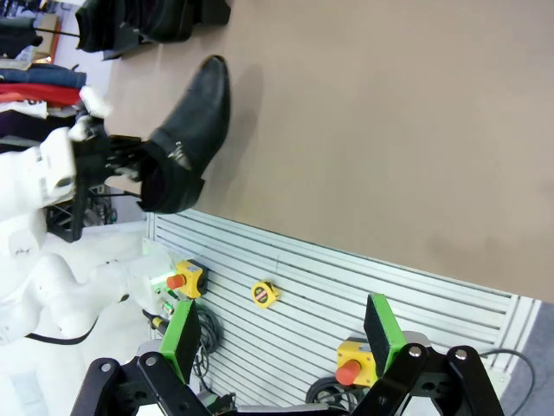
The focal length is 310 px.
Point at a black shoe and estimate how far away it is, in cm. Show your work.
Pixel: (183, 145)
Opposite edges: (162, 124), (218, 149)
Size in pixels = √((218 − 162)² + (149 − 124)²) = 61 px
True size ≈ 9.8 cm
Depth = focal length × true size / size in pixels = 310 × 9.8 / 61 = 49.8 cm
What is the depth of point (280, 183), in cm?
49.6
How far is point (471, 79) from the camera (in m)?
0.314
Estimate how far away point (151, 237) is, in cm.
97.3
